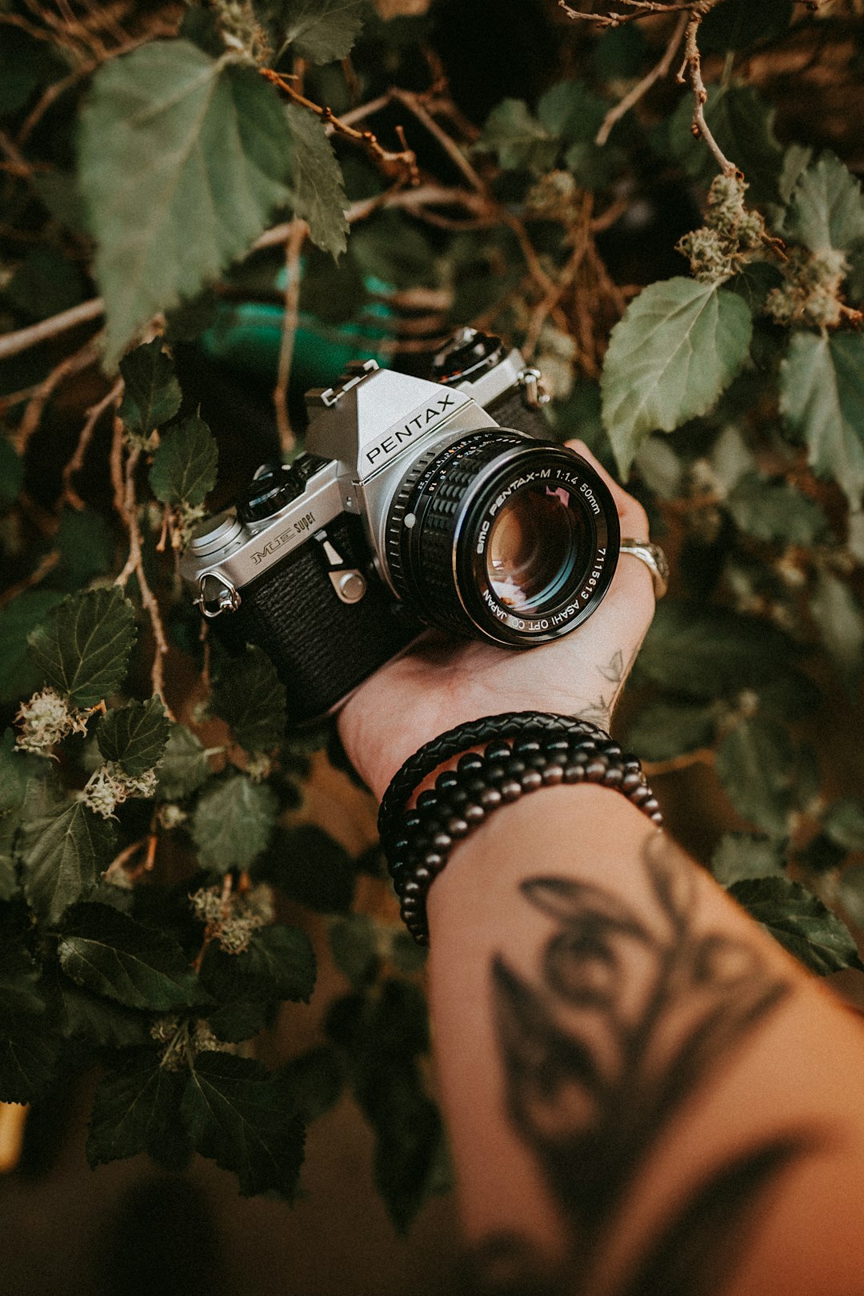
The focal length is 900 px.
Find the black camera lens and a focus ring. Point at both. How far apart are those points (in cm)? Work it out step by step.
Black camera lens: at (504, 539), depth ≈ 26.3 cm
Focus ring: at (438, 524), depth ≈ 23.9 cm
Offset across the image ≈ 2.0 cm
Depth offset = 26.3 - 23.9 = 2.4 cm
Total distance = √(offset across the image² + depth offset²) = √(2.0² + 2.4²) = 3.1 cm
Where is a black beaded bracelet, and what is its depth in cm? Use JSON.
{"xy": [494, 791], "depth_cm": 21.2}
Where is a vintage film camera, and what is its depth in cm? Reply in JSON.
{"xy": [410, 528], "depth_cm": 24.9}
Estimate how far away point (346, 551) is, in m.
0.274
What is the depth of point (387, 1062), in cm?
33.7
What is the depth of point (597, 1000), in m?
0.175
